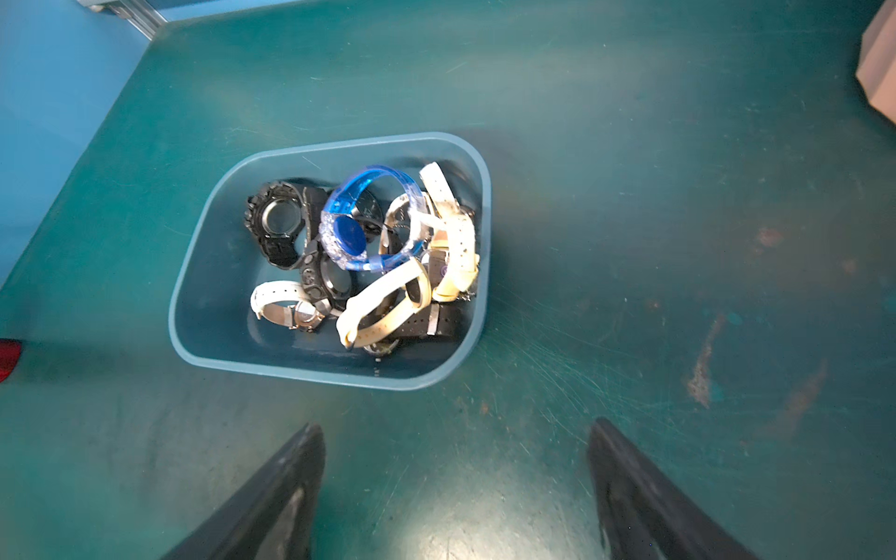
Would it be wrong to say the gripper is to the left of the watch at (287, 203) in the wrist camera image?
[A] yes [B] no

[A]

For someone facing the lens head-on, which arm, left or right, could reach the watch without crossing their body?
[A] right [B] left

[A]

